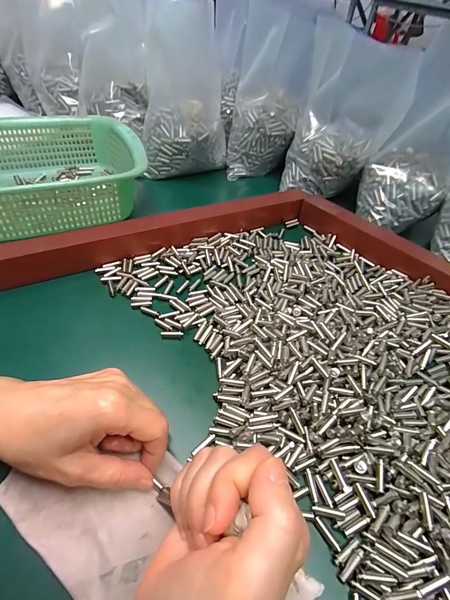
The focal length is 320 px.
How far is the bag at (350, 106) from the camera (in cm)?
44.1
